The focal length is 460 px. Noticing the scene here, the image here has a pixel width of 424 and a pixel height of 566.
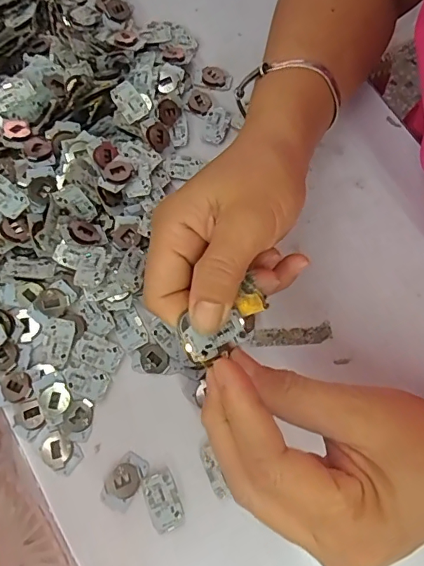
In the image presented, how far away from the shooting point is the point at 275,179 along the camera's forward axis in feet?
0.739

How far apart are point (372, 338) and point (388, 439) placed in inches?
4.64

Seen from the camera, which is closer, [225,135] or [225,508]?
[225,508]

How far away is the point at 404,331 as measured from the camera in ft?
0.985

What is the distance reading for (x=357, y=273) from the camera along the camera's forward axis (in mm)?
312

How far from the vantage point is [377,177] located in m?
0.330

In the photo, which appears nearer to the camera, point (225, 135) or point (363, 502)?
point (363, 502)

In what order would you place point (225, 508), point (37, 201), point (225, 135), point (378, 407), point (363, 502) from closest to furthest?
point (363, 502)
point (378, 407)
point (225, 508)
point (37, 201)
point (225, 135)

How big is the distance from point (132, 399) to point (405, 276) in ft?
0.648

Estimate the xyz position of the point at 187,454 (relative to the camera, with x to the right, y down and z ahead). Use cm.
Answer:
(-1.4, 10.1, 28.5)

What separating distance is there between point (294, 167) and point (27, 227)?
17.6cm

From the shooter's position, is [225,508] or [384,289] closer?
[225,508]

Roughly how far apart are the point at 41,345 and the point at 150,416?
85 millimetres

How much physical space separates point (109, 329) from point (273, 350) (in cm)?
10.6

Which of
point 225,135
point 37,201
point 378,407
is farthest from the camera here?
point 225,135

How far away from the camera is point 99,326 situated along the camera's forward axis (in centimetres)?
30.4

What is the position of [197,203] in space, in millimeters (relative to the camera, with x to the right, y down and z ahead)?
(-7, -39, 224)

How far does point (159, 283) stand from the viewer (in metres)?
0.225

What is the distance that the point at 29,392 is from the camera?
289mm

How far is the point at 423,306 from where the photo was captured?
0.997 ft

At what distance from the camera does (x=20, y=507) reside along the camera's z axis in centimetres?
26.6

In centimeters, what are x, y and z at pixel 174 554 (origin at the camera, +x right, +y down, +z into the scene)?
(-2.0, 15.0, 27.3)

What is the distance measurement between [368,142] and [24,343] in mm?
279
